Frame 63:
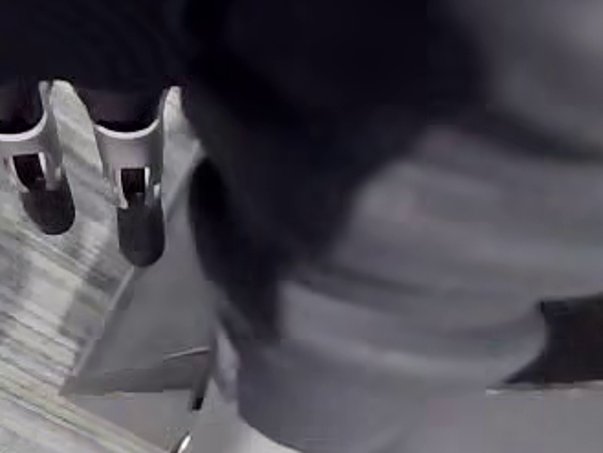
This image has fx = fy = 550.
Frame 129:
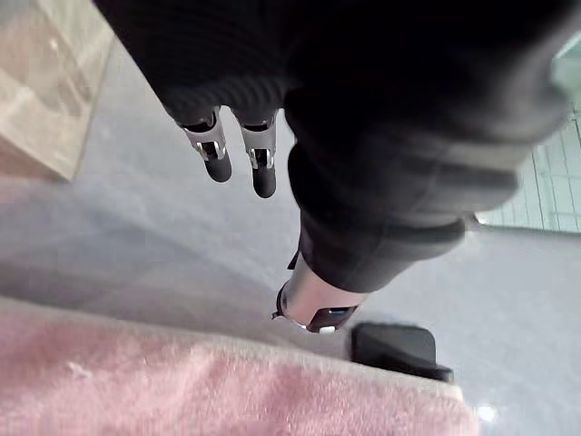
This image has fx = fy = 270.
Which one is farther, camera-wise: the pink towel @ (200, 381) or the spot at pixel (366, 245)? I think the pink towel @ (200, 381).
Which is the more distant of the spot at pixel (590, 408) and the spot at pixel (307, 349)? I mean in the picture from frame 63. It would be the spot at pixel (590, 408).
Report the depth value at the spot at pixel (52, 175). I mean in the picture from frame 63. About 16.4 cm from the camera.
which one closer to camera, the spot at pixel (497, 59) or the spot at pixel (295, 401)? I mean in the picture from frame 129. The spot at pixel (497, 59) is closer.
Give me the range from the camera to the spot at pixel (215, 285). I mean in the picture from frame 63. Depth: 7.9 cm.
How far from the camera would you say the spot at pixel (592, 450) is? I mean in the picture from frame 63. It's 11.2 cm away.
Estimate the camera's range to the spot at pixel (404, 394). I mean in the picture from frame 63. That's 7.7 cm.
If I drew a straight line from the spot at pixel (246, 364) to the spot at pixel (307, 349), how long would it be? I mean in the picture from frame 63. Around 1.4 cm.
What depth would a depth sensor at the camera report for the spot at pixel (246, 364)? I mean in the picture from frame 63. Its depth is about 8.4 cm.
